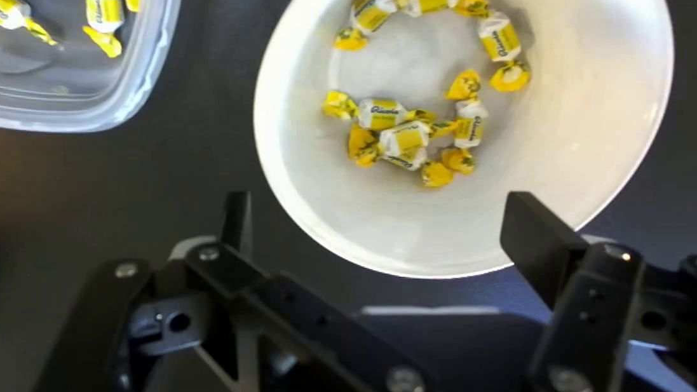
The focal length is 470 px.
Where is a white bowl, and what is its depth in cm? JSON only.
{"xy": [576, 76], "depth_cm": 20.8}
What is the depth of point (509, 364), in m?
0.082
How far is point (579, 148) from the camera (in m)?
0.208
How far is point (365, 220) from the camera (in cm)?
23.2
